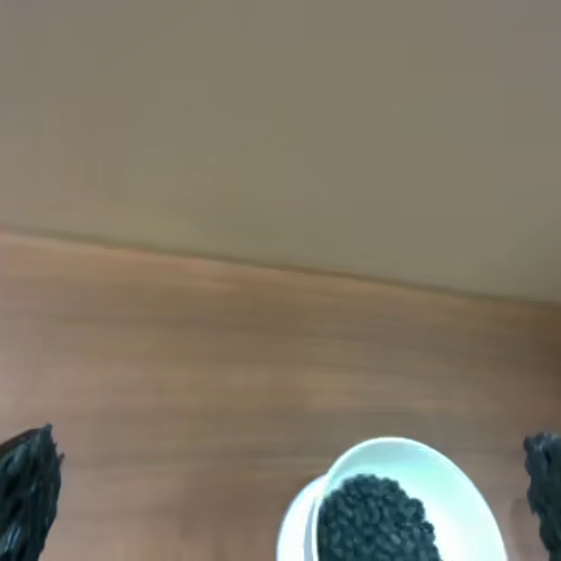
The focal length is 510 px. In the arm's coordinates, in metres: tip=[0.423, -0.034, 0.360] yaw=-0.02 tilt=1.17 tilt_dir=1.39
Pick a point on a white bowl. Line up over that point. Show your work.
White bowl: pixel (399, 458)
Going straight down, the gripper lands: below the picture
Offset right in the picture ≈ 0.195 m
Offset up in the picture ≈ 0.124 m
Picture right, in the arm's axes = (cos(yaw), sin(yaw)) = (cos(-0.02), sin(-0.02)) = (1.000, -0.020)
Picture up, in the arm's axes = (-sin(yaw), cos(yaw)) = (0.020, 1.000)
Move = offset right · picture right + offset up · picture up = 0.195 · (1.000, -0.020) + 0.124 · (0.020, 1.000) = (0.197, 0.120) m
Goal = tip + move = (0.423, -0.034) + (0.197, 0.120) = (0.620, 0.086) m
Length of the move = √(0.197² + 0.120²) = 0.231 m
Lined up before moving (within 0.02 m)? 0.231 ≥ 0.02, so no
